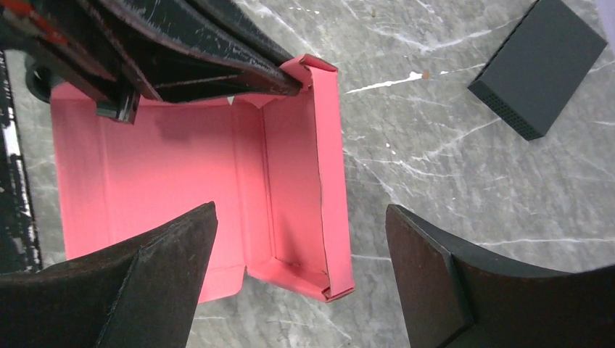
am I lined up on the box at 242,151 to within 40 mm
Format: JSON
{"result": false}

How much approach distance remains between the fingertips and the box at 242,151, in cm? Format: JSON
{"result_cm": 7.3}

